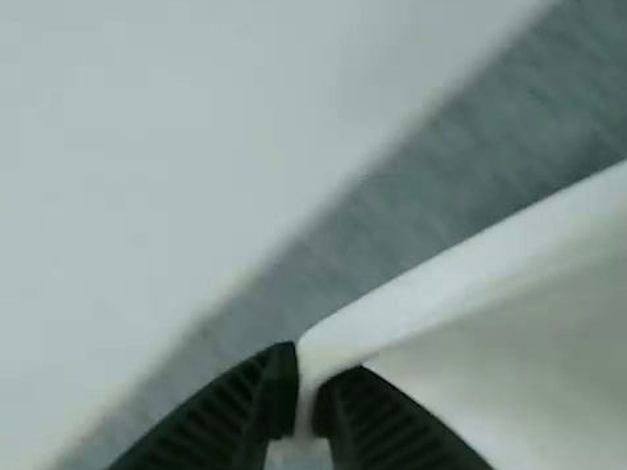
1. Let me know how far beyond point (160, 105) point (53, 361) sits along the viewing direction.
0.080 m
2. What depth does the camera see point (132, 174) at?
0.289 m
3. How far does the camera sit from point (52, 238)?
0.296 m
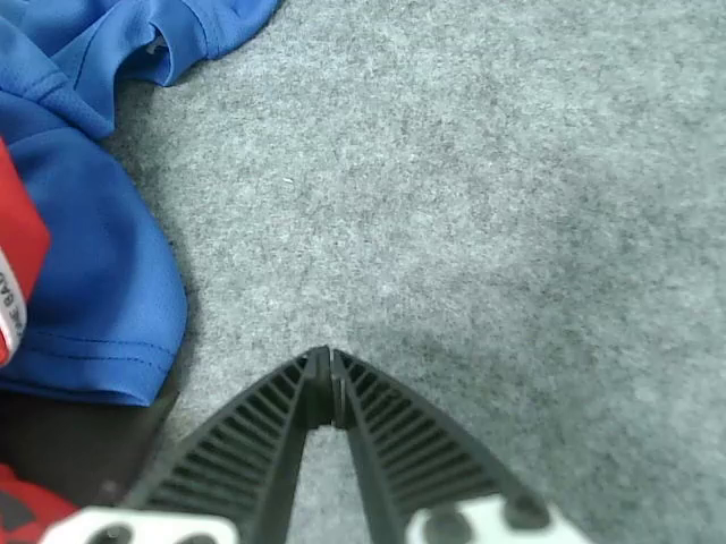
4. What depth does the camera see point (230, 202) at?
0.189 m
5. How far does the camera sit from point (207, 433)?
0.092 m
